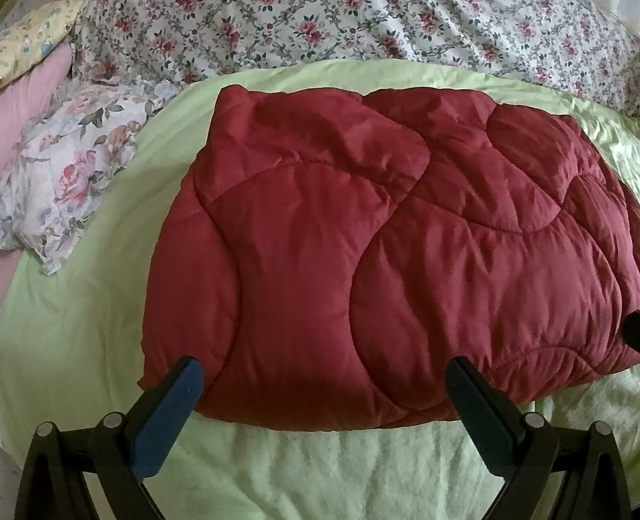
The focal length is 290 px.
range delta pixel (417, 120) minus the dark red quilted comforter at (384, 260): 0.07 m
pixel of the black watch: Not in the image
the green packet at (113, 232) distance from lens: No green packet in this image
the light green sheet at (337, 483) distance from viewpoint: 0.16 m
